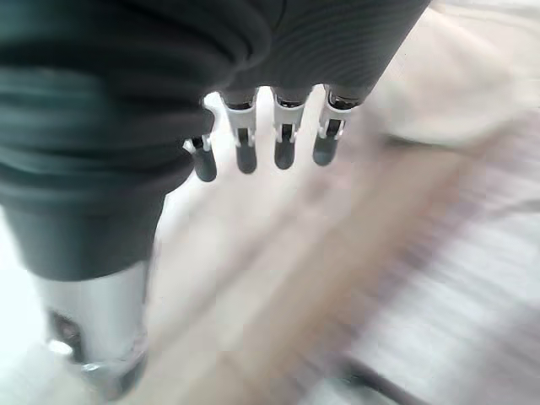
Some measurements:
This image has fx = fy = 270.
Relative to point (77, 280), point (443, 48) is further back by 26 cm.
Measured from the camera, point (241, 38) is 6 cm away.
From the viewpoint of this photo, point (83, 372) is 8 cm away.
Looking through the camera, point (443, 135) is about 36 cm away.
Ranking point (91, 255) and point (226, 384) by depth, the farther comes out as point (226, 384).
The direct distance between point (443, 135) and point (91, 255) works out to 43 cm.
